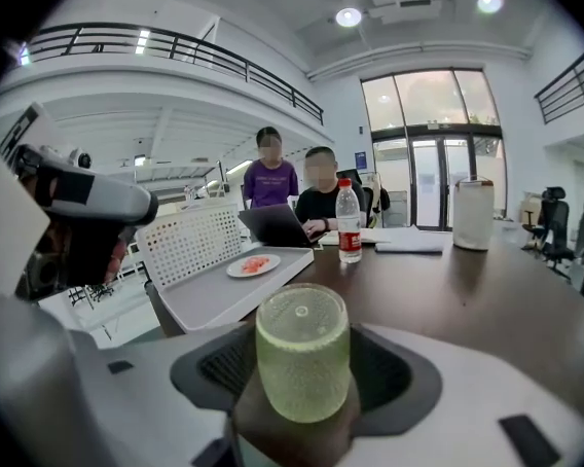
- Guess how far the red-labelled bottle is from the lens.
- About 38.3 cm.
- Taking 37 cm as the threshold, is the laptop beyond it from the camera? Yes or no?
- Yes.
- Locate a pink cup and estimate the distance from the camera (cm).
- Not in this picture.
